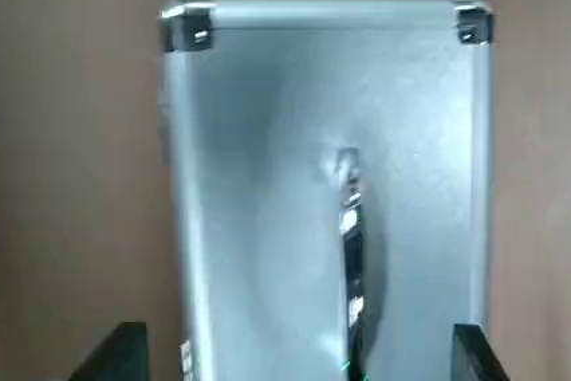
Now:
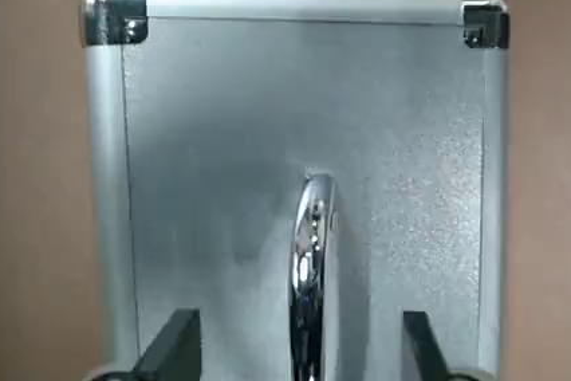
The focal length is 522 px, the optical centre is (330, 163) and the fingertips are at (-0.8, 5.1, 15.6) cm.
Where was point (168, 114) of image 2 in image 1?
[230, 106]
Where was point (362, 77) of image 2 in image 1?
[379, 70]
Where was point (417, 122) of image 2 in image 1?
[423, 105]
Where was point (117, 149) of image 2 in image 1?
[192, 134]
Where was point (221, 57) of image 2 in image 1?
[273, 58]
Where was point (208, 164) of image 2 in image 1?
[262, 143]
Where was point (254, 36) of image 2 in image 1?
[297, 41]
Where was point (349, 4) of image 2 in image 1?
[369, 14]
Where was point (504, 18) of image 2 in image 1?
[490, 18]
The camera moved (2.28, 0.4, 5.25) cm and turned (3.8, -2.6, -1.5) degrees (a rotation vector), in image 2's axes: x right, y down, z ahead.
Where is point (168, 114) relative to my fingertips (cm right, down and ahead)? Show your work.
In image 1: (230, 106)
Lens distortion: small
Corrected for the turn = (230, 106) rotated by (-3.8, 2.6, 1.5) degrees = (256, 139)
Disparity in x = 256 - 168 = 88 px
Pixels from centre = 256 - 330 = -74 px
Depth = (focal length * move right - pixels from centre * move ahead) / disparity = (522 * 2.28 - (-74) * 5.25) / 88 = (1190.16 - (-388.5)) / 88 = 1578.66 / 88 = 17.9 cm
Right of the camera = (x - centre x) * depth / focal length = (168 - 330) * 17.9 / 522 = -5.6 cm
Down from the camera = (y - centre y) * depth / focal length = (114 - 163) * 17.9 / 522 = -1.7 cm
Offset = (right, down, depth) - fingertips = (-5.6, -1.7, 17.9) - (-0.8, 5.1, 15.6) = (-4.8, -6.8, 2.3) cm
Would the fingertips close on that exact spot? no
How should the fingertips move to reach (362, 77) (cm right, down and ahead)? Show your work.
In image 1: (379, 70)
Lens distortion: small
Corrected for the turn = (379, 70) rotated by (-3.8, 2.6, 1.5) degrees = (404, 107)
Disparity in x = 404 - 362 = 42 px
Pixels from centre = 404 - 330 = 74 px
Depth = (focal length * move right - pixels from centre * move ahead) / disparity = (522 * 2.28 - 74 * 5.25) / 42 = (1190.16 - 388.5) / 42 = 801.66 / 42 = 19.1 cm
Right of the camera = (x - centre x) * depth / focal length = (362 - 330) * 19.1 / 522 = 1.2 cm
Down from the camera = (y - centre y) * depth / focal length = (77 - 163) * 19.1 / 522 = -3.1 cm
Offset = (right, down, depth) - fingertips = (1.2, -3.1, 19.1) - (-0.8, 5.1, 15.6) = (2.0, -8.2, 3.5) cm
Would the fingertips close on that exact spot? no
